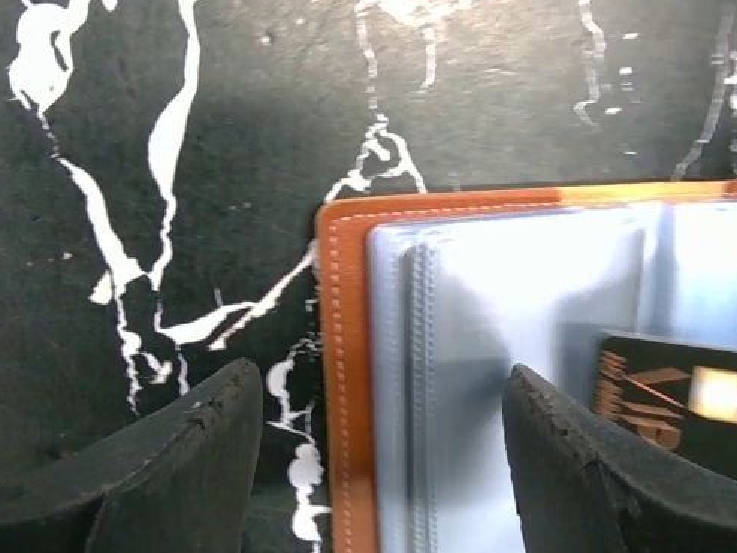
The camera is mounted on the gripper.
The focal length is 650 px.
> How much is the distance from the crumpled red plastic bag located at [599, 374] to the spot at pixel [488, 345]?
I can't see the crumpled red plastic bag here.
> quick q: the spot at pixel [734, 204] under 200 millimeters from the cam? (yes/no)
yes
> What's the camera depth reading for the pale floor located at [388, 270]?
I'd need a view that shows the pale floor, and this one doesn't.
